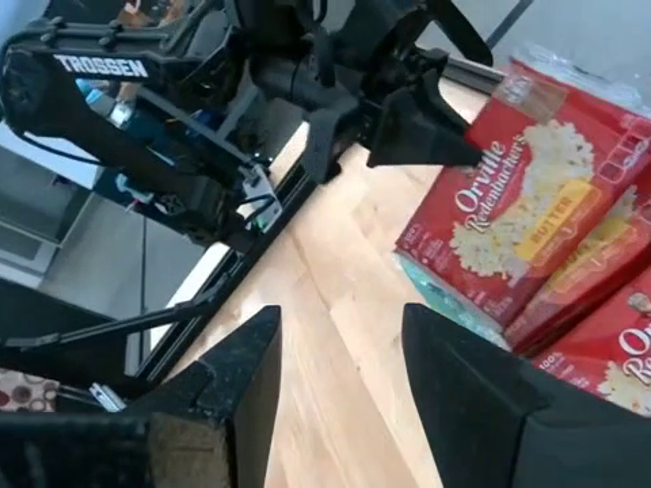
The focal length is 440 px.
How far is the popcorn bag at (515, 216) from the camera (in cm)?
29.5
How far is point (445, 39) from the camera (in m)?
0.593
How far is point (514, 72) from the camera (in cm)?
30.3
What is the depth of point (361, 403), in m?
0.432
